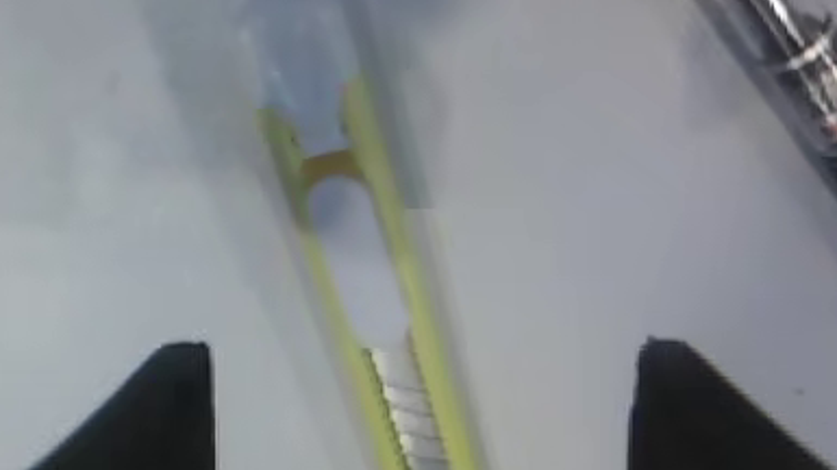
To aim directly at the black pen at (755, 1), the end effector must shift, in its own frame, up.
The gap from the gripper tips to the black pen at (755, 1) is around 7.0 cm.
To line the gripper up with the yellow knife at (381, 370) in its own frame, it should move 0.6 cm to the left and 2.1 cm down.
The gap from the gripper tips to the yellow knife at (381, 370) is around 4.7 cm.
